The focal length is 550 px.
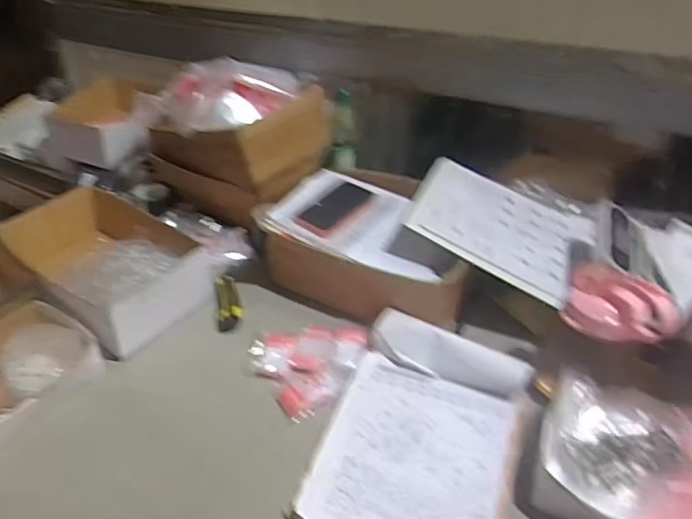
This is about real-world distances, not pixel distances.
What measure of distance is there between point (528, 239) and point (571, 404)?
0.29m

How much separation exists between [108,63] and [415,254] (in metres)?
1.04

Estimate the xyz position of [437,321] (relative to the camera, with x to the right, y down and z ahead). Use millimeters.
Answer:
(130, 95, 881)

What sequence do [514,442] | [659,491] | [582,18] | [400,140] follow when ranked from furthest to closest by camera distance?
[400,140]
[582,18]
[514,442]
[659,491]

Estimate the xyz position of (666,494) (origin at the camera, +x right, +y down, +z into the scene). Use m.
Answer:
(0.329, 0.250, 0.652)

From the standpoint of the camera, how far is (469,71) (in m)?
1.44

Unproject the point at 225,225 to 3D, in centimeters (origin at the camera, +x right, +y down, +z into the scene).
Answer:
(-25.4, -7.0, 111.1)

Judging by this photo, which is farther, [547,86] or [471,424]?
[547,86]

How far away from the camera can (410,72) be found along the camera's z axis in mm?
1097

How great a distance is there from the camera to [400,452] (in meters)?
0.72

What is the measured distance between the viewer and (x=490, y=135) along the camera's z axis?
4.637 feet

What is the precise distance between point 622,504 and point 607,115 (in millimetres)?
723

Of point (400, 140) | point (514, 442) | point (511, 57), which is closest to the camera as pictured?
point (514, 442)

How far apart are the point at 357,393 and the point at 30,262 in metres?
0.63

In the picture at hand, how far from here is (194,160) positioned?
42.85 inches

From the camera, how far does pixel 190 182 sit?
112.8 centimetres

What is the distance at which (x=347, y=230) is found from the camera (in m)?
0.93

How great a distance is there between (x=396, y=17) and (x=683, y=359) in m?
0.72

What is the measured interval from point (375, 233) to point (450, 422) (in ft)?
1.05

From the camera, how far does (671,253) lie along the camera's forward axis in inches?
34.33

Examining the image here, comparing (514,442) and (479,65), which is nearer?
(514,442)

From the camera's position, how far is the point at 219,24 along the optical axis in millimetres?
1233

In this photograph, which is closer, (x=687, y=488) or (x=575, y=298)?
(x=687, y=488)
